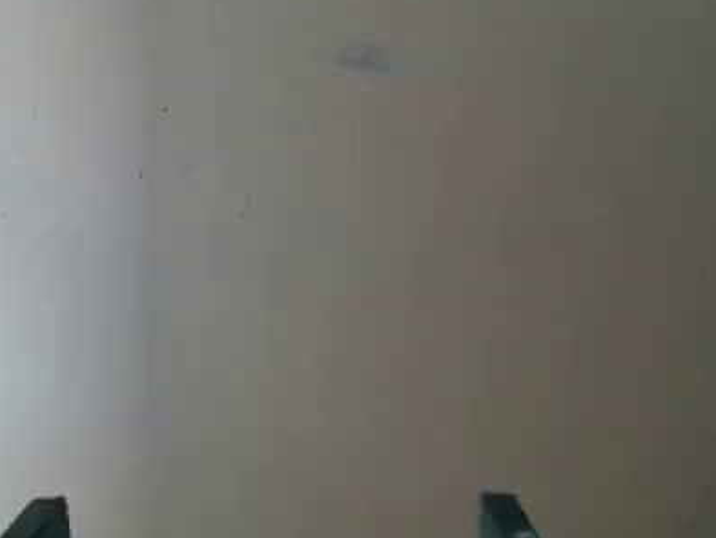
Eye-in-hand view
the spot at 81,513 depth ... 590 mm
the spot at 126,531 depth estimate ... 595 mm
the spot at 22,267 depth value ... 555 mm
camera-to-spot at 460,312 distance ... 581 mm
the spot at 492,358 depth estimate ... 589 mm
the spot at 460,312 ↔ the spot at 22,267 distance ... 356 mm
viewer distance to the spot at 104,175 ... 548 mm
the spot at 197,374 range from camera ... 576 mm
